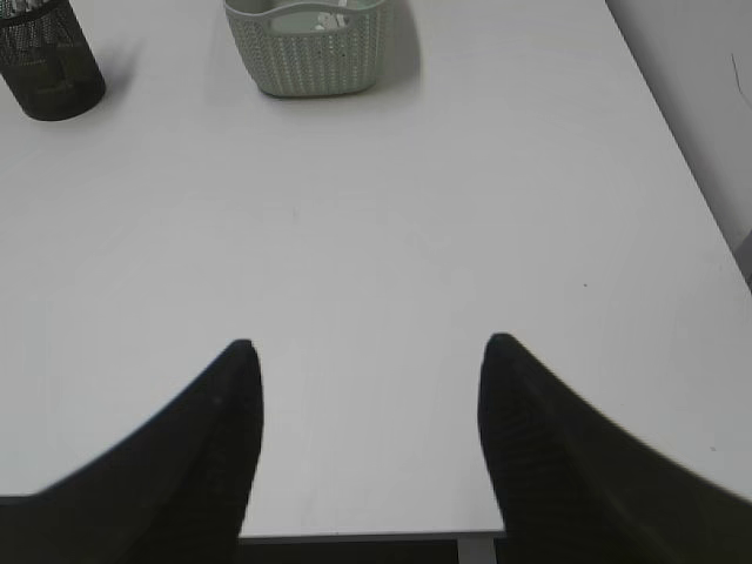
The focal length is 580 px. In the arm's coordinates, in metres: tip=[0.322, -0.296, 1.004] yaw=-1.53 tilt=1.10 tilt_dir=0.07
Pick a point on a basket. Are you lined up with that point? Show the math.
Basket: pixel (313, 54)
Spot straight below the gripper: below the image
Error right in the image ≈ -0.053 m
Error up in the image ≈ 0.389 m
Image right, in the arm's axes = (cos(yaw), sin(yaw)) = (cos(-1.53), sin(-1.53)) = (0.041, -0.999)
Image up, in the arm's axes = (-sin(yaw), cos(yaw)) = (0.999, 0.041)
Move = error right * image right + error up * image up = -0.053 * (0.041, -0.999) + 0.389 * (0.999, 0.041) = (0.386, 0.069) m
Goal = tip + move = (0.322, -0.296) + (0.386, 0.069) = (0.708, -0.227) m
Distance to move = sqrt(0.386^2 + 0.069^2) = 0.392 m
Lined up (within 0.02 m)? 0.392 >= 0.02, so no
